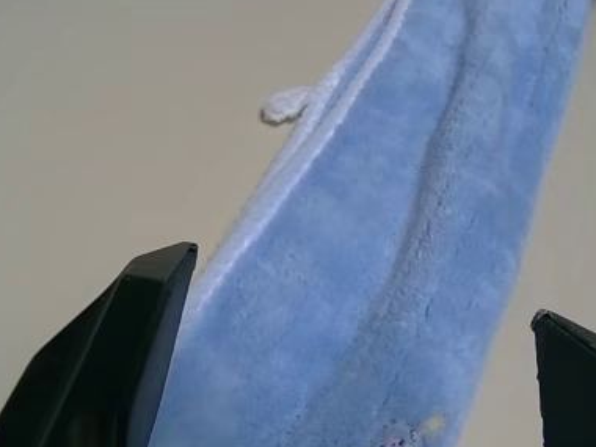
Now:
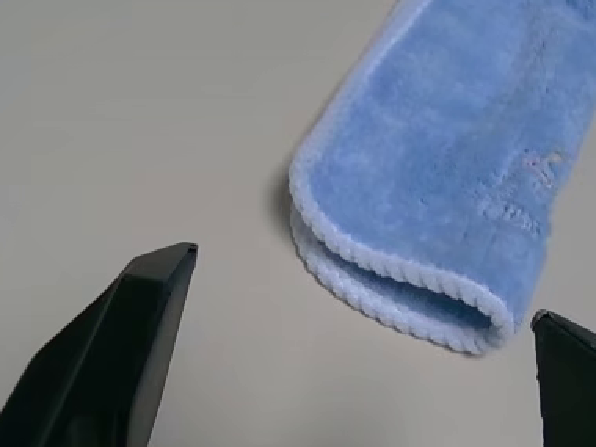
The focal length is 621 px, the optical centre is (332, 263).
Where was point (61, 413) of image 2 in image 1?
on the gripper
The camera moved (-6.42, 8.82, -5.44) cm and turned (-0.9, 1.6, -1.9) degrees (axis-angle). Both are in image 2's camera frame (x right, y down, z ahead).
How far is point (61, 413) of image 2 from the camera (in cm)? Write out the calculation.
Match in image 1: it moves with the camera, so can't triangulate
Estimated depth ≈ 7.7 cm
